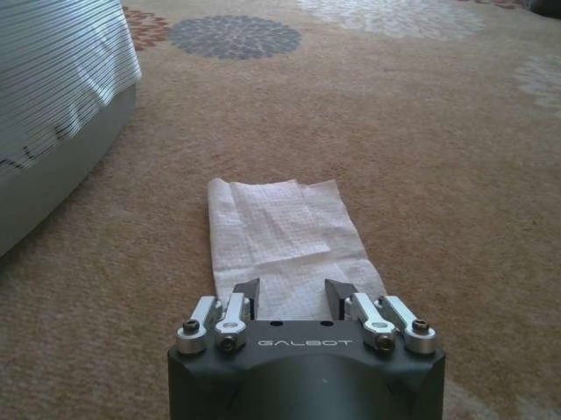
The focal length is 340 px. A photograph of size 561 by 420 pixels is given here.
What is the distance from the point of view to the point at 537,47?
2.297 feet

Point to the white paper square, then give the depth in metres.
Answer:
(285, 239), 0.265 metres

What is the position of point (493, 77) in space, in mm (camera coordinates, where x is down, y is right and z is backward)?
(-224, 359, -562)

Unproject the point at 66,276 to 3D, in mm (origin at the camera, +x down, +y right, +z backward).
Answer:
(44, -144, -233)

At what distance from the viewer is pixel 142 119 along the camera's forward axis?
0.389m

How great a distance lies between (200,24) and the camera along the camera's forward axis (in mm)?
655

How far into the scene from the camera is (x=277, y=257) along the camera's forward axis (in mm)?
252

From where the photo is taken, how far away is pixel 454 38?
713 millimetres

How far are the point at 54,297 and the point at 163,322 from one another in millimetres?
75

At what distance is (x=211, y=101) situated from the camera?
431 mm

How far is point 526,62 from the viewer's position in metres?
0.626

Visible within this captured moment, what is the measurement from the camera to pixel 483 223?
0.987ft

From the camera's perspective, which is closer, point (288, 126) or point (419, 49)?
point (288, 126)

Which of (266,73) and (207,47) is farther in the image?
(207,47)

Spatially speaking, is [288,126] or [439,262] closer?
[439,262]

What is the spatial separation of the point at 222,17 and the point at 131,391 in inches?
28.19

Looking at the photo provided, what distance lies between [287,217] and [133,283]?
0.126 meters

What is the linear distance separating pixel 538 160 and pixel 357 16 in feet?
1.879
